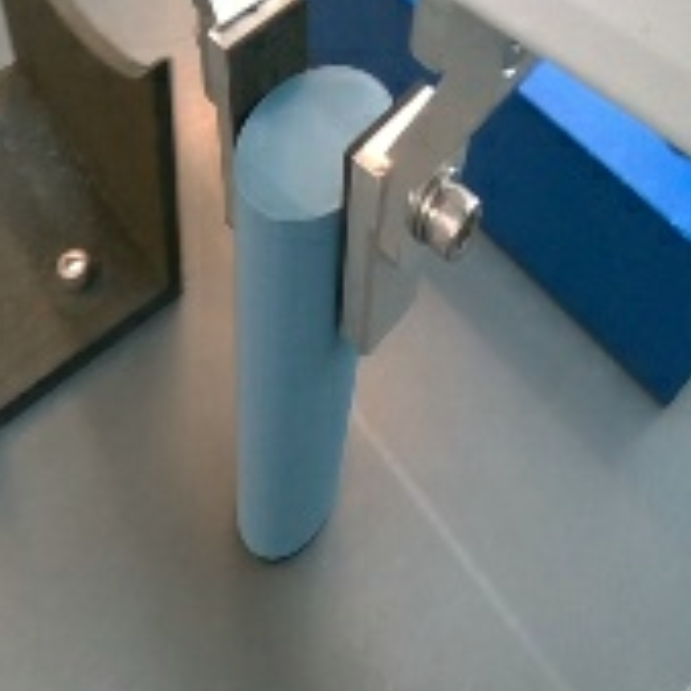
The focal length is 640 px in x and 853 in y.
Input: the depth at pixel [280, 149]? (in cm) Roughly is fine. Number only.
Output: 13
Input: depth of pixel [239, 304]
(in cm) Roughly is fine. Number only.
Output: 15
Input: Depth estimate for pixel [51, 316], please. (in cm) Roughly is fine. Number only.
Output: 21
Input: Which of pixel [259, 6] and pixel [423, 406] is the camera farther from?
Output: pixel [423, 406]
